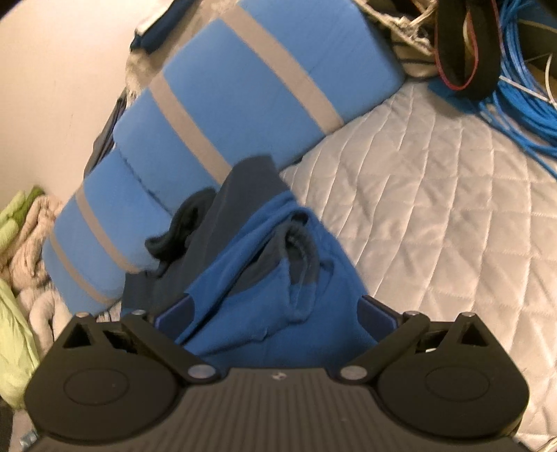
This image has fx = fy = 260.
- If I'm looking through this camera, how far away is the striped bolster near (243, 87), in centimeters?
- 40.2 centimeters.
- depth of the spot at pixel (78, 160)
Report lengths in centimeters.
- That's 78.3 centimeters.
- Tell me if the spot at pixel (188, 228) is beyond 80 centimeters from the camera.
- no
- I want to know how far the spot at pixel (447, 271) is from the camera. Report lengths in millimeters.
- The depth is 188 millimeters.
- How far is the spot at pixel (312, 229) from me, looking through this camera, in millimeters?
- That's 296 millimeters.
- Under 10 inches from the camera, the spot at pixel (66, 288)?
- no
